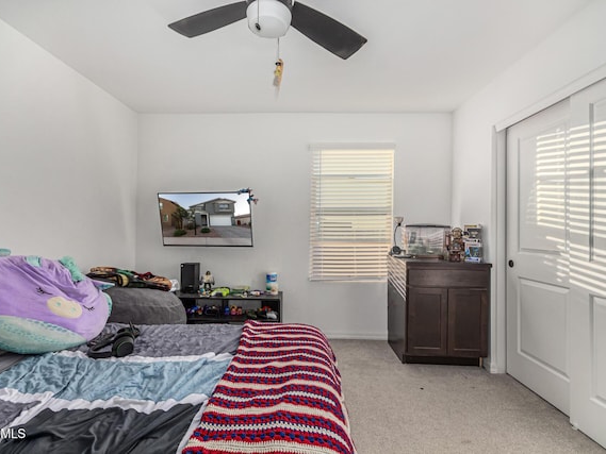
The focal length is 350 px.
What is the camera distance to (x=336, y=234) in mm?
4036

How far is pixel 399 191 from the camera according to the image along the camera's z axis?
4.04 meters

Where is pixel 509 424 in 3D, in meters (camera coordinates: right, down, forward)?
(1.33, 1.28, 2.30)

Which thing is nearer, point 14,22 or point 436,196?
point 14,22

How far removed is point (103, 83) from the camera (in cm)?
320

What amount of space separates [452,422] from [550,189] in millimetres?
1770

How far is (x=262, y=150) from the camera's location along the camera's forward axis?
404cm

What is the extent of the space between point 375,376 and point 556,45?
2774mm

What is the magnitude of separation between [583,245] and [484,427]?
4.26ft

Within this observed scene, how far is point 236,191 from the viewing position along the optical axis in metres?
3.76

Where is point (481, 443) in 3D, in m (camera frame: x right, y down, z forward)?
(1.05, 1.28, 2.08)

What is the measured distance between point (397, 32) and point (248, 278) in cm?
283

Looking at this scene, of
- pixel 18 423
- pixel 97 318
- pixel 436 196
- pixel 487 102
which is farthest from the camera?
pixel 436 196

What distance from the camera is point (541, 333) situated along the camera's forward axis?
106 inches

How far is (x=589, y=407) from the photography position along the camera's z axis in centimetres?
214

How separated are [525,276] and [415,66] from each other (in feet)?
6.32

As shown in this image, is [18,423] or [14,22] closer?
[18,423]

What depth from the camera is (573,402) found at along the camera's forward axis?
2.27 m

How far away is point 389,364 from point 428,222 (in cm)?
166

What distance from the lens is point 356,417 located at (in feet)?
7.70

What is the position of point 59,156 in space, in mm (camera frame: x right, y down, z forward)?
(-1966, -567, 2735)

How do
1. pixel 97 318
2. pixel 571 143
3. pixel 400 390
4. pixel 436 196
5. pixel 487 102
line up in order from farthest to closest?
1. pixel 436 196
2. pixel 487 102
3. pixel 400 390
4. pixel 571 143
5. pixel 97 318

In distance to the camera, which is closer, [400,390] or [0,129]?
[0,129]
